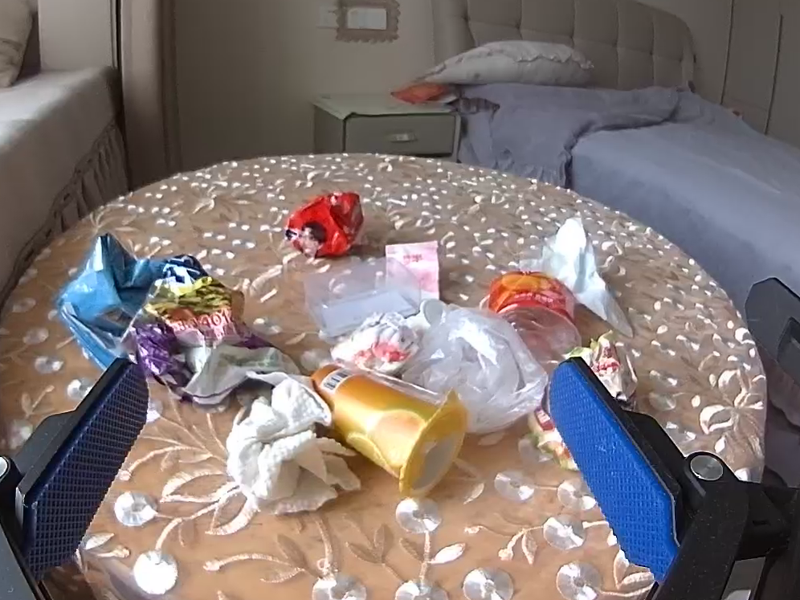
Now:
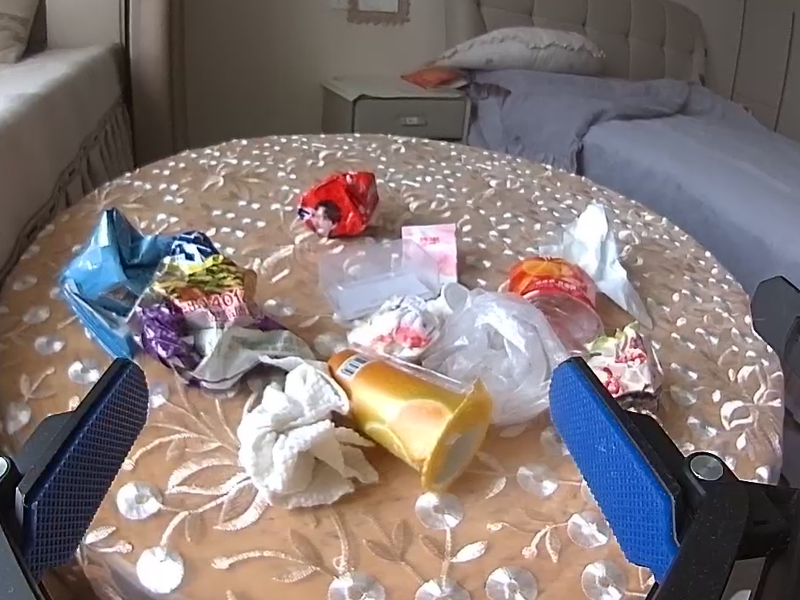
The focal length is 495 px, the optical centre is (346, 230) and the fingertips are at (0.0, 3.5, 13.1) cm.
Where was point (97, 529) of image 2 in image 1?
[96, 535]
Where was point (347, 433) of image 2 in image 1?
[329, 443]
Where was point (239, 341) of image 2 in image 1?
[228, 358]
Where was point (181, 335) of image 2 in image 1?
[172, 353]
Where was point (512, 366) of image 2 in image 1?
[486, 378]
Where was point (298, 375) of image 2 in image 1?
[283, 389]
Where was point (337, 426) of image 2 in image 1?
[320, 437]
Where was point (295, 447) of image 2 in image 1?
[278, 456]
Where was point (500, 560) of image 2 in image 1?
[477, 561]
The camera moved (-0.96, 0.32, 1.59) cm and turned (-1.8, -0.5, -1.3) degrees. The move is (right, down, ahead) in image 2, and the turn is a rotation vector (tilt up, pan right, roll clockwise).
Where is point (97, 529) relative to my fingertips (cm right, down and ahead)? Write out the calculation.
In image 1: (96, 535)
Lens distortion: too large to triangulate
Estimated depth ≈ 18.5 cm
Right of the camera ≈ -12.0 cm
Down from the camera ≈ 14.5 cm
Offset = (right, down, depth) - fingertips = (-12.0, 14.5, 18.5) - (0.0, 3.5, 13.1) = (-12.0, 11.0, 5.4) cm
Is that point where the fingertips would close? no
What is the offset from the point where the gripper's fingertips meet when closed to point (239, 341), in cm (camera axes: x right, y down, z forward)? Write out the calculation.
In image 1: (228, 358)
Lens distortion: small
With the camera's turn undone = (228, 358) rotated by (1.8, 0.5, 1.3) degrees = (231, 339)
Parallax in x = 231 - 239 = -8 px, too small to triangulate
Estimated depth ≈ 27.5 cm
Right of the camera ≈ -6.1 cm
Down from the camera ≈ 6.4 cm
Offset = (right, down, depth) - fingertips = (-6.1, 6.4, 27.5) - (0.0, 3.5, 13.1) = (-6.1, 2.9, 14.4) cm
Is that point where the fingertips would close? no
